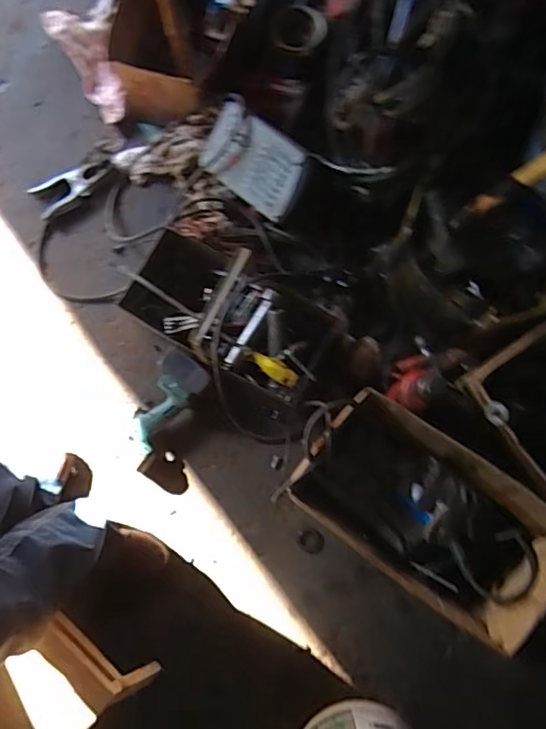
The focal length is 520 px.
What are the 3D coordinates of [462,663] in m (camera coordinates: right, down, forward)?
(0.341, 0.539, 0.942)

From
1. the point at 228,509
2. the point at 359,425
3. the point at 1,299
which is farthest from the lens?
the point at 1,299

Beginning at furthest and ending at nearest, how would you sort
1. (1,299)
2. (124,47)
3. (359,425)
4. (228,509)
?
(124,47)
(1,299)
(228,509)
(359,425)

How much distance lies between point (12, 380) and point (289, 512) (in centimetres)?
64.9

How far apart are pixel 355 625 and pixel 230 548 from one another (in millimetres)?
273

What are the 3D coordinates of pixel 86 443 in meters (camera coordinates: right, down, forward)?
(-0.379, 0.161, 1.063)

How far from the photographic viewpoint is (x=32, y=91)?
1271mm

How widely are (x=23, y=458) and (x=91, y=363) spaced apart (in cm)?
23.3

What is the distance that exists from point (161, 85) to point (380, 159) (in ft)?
1.550

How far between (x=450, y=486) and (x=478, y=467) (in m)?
0.053

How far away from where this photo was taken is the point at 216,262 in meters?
1.056

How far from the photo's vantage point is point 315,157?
1.090 metres

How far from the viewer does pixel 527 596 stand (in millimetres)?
770

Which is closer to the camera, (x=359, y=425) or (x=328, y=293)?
(x=359, y=425)

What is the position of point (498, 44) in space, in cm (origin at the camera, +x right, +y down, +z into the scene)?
(32.0, -45.5, 74.7)

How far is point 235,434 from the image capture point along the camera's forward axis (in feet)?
3.459

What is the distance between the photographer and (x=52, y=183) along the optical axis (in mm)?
1203

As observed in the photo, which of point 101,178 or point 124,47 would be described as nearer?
point 101,178

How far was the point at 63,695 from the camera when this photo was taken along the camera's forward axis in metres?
0.745

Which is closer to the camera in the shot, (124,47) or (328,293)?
(328,293)

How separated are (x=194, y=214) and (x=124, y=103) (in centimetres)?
33.9

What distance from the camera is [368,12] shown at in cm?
89.0

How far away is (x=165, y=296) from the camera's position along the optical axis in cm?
102.0
